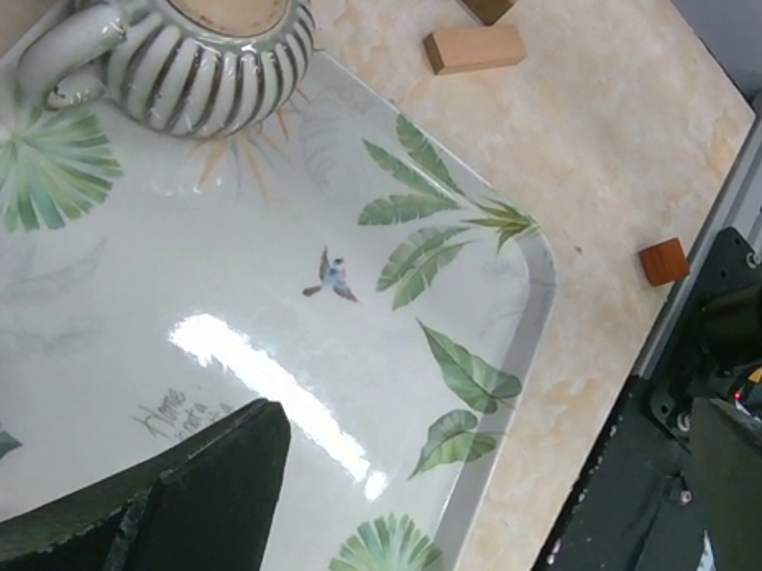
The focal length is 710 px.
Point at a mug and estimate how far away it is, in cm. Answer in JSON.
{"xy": [181, 40], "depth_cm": 29.3}
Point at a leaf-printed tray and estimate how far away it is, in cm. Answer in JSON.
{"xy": [89, 278], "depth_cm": 31.9}
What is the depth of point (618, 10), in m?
0.59
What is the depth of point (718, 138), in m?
0.63
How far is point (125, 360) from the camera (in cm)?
32.1
